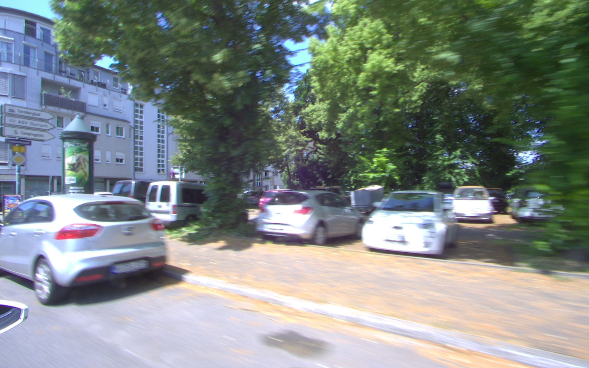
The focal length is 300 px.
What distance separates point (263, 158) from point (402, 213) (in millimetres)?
4761

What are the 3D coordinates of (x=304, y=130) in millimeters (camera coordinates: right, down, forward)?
(1109, -6754, 35924)

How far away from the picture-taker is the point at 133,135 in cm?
3432

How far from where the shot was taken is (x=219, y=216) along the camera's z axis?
9686 millimetres

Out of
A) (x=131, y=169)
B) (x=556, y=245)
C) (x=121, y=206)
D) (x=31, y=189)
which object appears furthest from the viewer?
(x=131, y=169)

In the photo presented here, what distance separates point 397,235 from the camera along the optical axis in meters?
6.34

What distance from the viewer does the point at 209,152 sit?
926cm

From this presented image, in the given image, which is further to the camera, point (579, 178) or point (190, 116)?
point (190, 116)

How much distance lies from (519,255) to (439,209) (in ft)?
5.96

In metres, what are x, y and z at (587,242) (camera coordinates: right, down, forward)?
(5.20, 0.90, 5.36)

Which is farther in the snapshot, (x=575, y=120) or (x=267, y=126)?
(x=267, y=126)

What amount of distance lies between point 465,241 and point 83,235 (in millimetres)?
9883

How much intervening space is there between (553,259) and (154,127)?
3883 centimetres

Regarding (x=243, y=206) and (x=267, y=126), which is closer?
(x=267, y=126)

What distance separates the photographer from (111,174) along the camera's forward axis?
31.7 m

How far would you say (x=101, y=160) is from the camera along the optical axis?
1215 inches

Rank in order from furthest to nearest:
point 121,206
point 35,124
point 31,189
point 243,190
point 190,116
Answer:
point 31,189
point 35,124
point 243,190
point 190,116
point 121,206

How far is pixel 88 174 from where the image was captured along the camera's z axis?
1650 cm

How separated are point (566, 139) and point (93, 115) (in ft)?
117

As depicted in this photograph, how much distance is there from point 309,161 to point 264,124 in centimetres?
3025

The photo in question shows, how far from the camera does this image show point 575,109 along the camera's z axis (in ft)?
14.3

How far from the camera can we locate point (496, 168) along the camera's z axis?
102 ft

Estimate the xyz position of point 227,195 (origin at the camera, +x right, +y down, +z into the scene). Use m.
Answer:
(-2.24, 0.18, 10.05)
